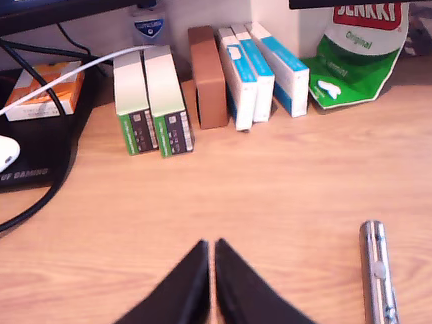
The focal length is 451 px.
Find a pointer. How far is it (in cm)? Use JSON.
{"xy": [379, 284], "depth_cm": 27.6}
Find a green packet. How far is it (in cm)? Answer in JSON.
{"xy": [354, 70], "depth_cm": 49.8}
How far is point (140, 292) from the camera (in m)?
0.315
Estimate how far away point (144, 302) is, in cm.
9.5
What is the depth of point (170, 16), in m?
0.556
